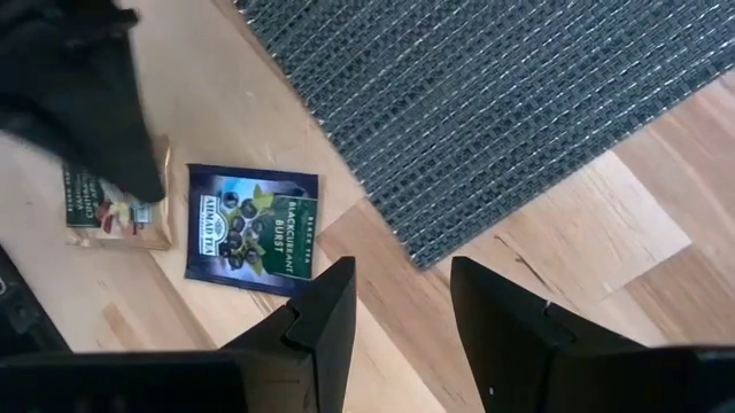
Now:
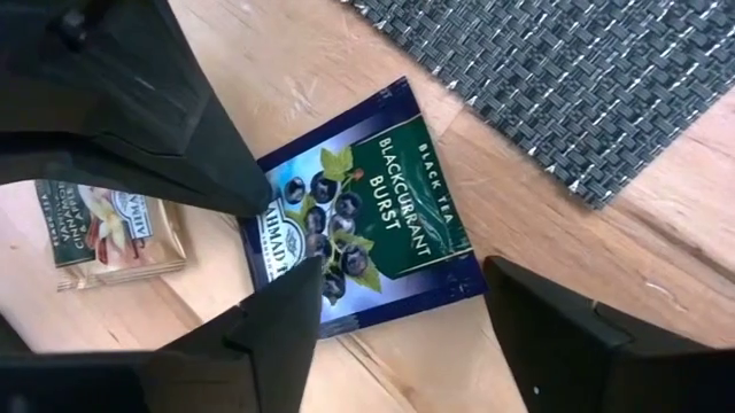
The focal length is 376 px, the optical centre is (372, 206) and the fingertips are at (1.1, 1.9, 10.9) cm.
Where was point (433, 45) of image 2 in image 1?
[356, 155]
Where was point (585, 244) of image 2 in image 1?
[414, 289]
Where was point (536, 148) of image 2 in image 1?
[398, 230]
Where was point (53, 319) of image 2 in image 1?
[52, 263]
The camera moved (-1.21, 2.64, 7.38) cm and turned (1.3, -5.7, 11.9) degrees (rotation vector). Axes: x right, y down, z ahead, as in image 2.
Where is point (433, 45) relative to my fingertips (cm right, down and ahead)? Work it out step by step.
Match in image 1: (356, 155)
Lens distortion: small
Without the rotation = (356, 155) rotated by (-1.3, 5.7, -11.9) degrees = (384, 164)
Disparity in y = 164 − 45 = 119 px
Pixels from centre = 164 − 206 = -42 px
Depth = (focal length × move down − pixels from centre × move ahead) ÷ disparity = (376 × 2.64 − (-42) × 7.38) ÷ 119 = (992.64 − (-309.96)) ÷ 119 = 1302.6 ÷ 119 = 10.9 cm
Right of the camera = (x − centre x) × depth ÷ focal length = (433 − 372) × 10.9 ÷ 376 = 1.8 cm
Down from the camera = (y − centre y) × depth ÷ focal length = (45 − 206) × 10.9 ÷ 376 = -4.7 cm
From the fingertips = (right, down, depth) − fingertips = (1.8, -4.7, 10.9) − (1.1, 1.9, 10.9) = (0.7, -6.6, 0.0) cm
Between the fingers? no
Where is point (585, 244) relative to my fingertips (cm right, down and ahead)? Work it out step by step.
Match in image 1: (414, 289)
Lens distortion: small
Without the rotation = (414, 289) rotated by (-1.3, 5.7, -11.9) degrees = (470, 285)
Disparity in x = 470 − 585 = -115 px
Pixels from centre = 470 − 372 = 98 px
Depth = (focal length × move right − pixels from centre × move ahead) ÷ disparity = (376 × (-1.21) − 98 × 7.38) ÷ (-115) = (-454.96 − 723.24) ÷ (-115) = -1178.2 ÷ (-115) = 10.2 cm
Right of the camera = (x − centre x) × depth ÷ focal length = (585 − 372) × 10.2 ÷ 376 = 5.8 cm
Down from the camera = (y − centre y) × depth ÷ focal length = (244 − 206) × 10.2 ÷ 376 = 1.0 cm
From the fingertips = (right, down, depth) − fingertips = (5.8, 1.0, 10.2) − (1.1, 1.9, 10.9) = (4.7, -0.9, -0.7) cm
Between the fingers? maybe
